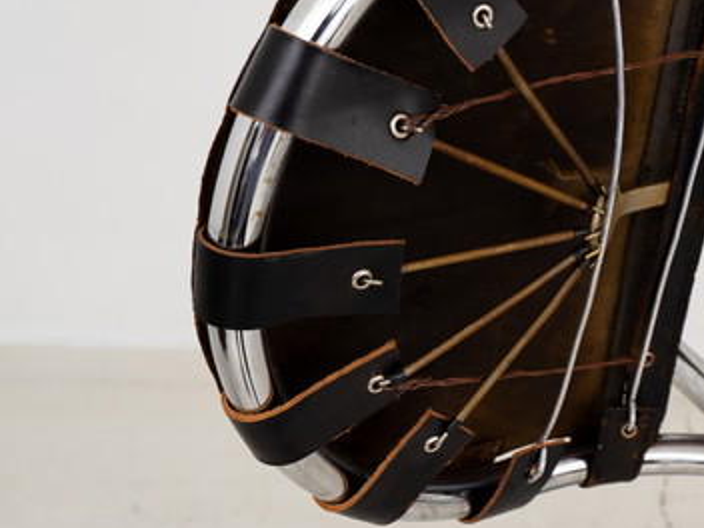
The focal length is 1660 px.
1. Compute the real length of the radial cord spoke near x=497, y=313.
About 0.122 m.
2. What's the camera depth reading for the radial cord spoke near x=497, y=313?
About 0.947 m.
